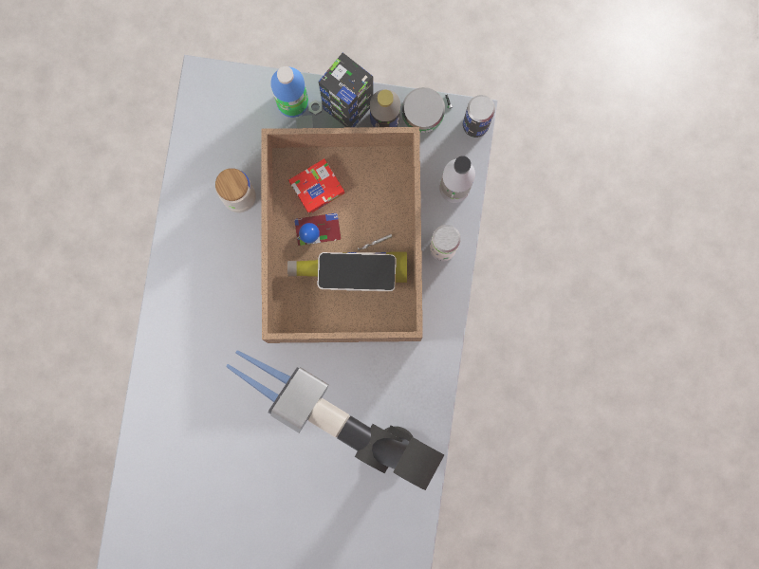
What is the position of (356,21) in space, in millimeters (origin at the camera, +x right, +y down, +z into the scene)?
(-65, -731, 3378)

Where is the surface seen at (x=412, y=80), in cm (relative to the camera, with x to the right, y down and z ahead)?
(9.0, -56.5, 336.0)

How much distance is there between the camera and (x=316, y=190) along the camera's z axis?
238.5cm

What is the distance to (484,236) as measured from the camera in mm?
3313

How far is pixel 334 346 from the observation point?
2383 millimetres

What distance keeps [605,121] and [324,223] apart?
1.24 m

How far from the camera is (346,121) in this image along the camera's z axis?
93.51 inches

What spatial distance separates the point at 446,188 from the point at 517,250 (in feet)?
3.38

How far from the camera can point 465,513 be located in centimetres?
323.3

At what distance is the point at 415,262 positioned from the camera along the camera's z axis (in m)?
2.33

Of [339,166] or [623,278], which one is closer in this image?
[339,166]

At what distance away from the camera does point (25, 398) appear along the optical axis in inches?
128.52

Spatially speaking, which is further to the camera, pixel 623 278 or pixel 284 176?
pixel 623 278

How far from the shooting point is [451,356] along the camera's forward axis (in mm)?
2381

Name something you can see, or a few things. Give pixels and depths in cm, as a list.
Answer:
- box (346,91): 222.9 cm

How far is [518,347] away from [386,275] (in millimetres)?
1038

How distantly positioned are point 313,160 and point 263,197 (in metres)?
0.17
